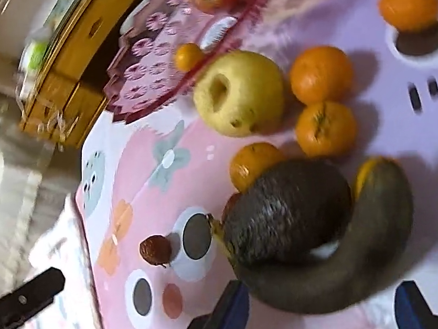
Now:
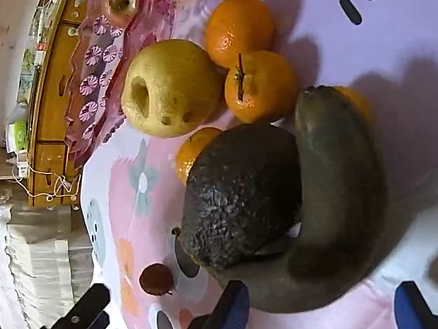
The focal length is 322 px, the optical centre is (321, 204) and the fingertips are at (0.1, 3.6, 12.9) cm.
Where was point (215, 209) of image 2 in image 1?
[275, 215]
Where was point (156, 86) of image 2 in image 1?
[239, 92]
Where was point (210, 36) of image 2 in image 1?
[297, 70]
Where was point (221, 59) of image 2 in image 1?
[301, 94]
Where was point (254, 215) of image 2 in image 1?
[306, 231]
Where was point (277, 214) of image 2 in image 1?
[319, 234]
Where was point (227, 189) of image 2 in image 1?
[294, 205]
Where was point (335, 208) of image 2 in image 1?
[372, 245]
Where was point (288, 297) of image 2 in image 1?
[301, 300]
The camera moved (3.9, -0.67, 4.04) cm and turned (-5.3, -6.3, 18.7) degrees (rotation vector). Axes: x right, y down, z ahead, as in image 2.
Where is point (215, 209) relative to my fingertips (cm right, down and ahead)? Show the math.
In image 1: (275, 215)
Lens distortion: small
With the camera's turn undone = (275, 215) rotated by (5.3, 6.3, -18.7) degrees = (311, 194)
Parallax in x = 311 − 215 = 96 px
Pixels from centre = 311 − 321 = -10 px
Depth = (focal length × move right − pixels from centre × move ahead) ÷ parallax = (322 × 3.9 − (-10) × 4.04) ÷ 96 = (1255.8 − (-40.4)) ÷ 96 = 1296.2 ÷ 96 = 13.5 cm
Right of the camera ≈ -4.6 cm
Down from the camera ≈ 0.2 cm
From the fingertips = (right, down, depth) − fingertips = (-4.6, 0.2, 13.5) − (0.1, 3.6, 12.9) = (-4.7, -3.4, 0.6) cm
Between the fingers? no
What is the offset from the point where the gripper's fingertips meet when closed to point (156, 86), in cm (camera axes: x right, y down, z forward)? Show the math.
In image 1: (239, 92)
Lens distortion: too large to triangulate
Depth by eye ≈ 16.0 cm
Right of the camera ≈ -9.6 cm
Down from the camera ≈ -6.8 cm
From the fingertips = (right, down, depth) − fingertips = (-9.6, -6.8, 16.0) − (0.1, 3.6, 12.9) = (-9.7, -10.4, 3.1) cm
Between the fingers? no
